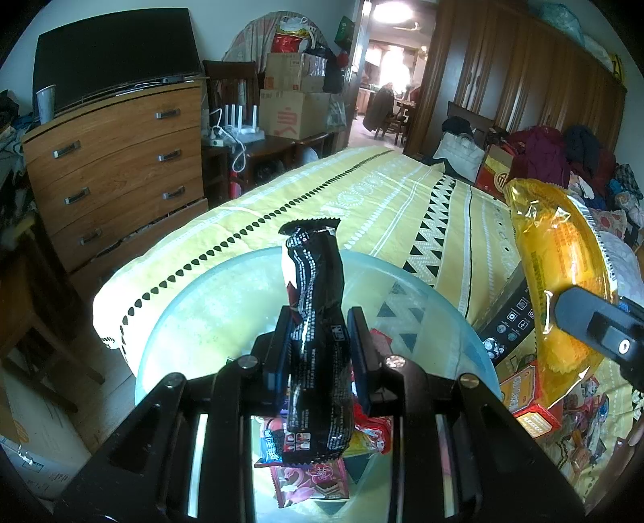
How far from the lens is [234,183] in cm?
129.3

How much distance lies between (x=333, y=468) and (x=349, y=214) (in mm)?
532

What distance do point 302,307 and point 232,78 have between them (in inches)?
62.75

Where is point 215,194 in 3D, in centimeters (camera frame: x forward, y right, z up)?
(131.1, -59.6, 35.5)

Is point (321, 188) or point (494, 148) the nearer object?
point (321, 188)

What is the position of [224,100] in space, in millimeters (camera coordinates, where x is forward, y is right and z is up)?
(1174, -553, 922)

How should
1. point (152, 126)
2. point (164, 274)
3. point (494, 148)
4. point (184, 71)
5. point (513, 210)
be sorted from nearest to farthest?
point (513, 210) < point (164, 274) < point (152, 126) < point (184, 71) < point (494, 148)

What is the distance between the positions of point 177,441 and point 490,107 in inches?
88.23

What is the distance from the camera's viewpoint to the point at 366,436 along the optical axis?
205 millimetres

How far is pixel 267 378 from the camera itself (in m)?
0.07

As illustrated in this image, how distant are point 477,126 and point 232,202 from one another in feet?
6.06

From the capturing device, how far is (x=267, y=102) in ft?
4.32

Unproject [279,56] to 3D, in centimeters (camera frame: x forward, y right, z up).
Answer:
(117.0, -24.8, 126.3)

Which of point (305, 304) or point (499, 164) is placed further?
point (499, 164)

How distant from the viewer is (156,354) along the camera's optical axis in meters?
0.16

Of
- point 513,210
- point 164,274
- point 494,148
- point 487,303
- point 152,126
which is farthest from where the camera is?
point 494,148

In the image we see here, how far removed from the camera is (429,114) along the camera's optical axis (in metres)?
1.63

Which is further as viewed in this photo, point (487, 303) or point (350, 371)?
point (487, 303)

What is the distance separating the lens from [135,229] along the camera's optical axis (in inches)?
31.89

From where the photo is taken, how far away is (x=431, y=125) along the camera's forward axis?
166.6cm

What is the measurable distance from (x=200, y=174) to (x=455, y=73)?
1.98m

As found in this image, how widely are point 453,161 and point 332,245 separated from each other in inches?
70.07

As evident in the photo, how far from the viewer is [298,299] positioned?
10.3 centimetres
